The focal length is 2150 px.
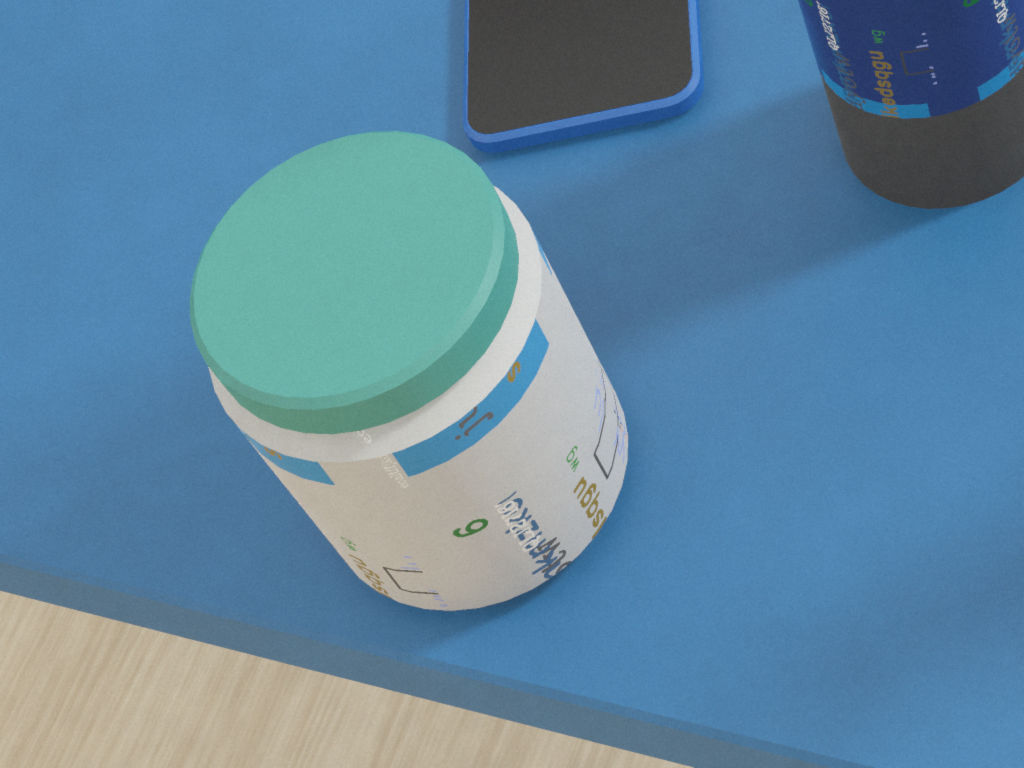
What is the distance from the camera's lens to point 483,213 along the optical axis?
499 millimetres

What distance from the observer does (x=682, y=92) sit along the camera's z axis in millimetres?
629

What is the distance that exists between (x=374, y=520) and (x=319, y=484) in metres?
0.018

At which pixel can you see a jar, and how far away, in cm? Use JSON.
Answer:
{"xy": [411, 369], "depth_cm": 48.3}

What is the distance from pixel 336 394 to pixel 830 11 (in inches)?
6.29

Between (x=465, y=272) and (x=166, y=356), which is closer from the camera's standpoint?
(x=465, y=272)

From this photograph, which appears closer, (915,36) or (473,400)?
(473,400)

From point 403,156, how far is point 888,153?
139 mm

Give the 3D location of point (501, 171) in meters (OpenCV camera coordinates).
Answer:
(-0.003, -0.064, 0.645)

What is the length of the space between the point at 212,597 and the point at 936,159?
230 mm

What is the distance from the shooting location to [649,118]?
634mm

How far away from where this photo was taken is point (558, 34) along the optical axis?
656 millimetres

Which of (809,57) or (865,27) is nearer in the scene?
(865,27)

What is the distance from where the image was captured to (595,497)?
553 millimetres

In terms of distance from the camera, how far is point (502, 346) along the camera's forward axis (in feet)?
1.636

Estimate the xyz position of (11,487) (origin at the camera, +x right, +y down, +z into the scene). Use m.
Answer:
(-0.148, 0.031, 0.638)

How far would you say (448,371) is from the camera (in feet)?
1.602

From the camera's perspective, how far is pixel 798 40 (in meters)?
0.636
